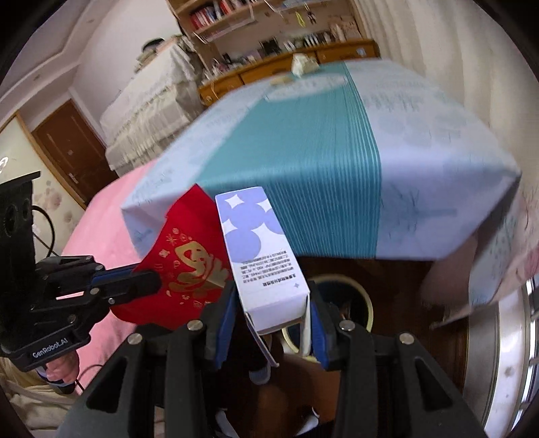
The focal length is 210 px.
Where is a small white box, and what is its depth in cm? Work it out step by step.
Location: (272, 286)
Edges: (236, 283), (298, 264)
Apparent size = √((298 - 236)² + (283 - 264)²) = 65 px
Real size ≈ 3.4 cm
Distance from the camera = focal length × real size / apparent size = 210 × 3.4 / 65 = 11.0 cm
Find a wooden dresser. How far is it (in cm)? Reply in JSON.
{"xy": [219, 90], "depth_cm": 105.8}
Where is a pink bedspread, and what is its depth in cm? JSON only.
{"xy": [101, 236], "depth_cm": 68.7}
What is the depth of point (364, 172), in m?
0.16
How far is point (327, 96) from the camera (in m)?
0.28
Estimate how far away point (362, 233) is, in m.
0.22
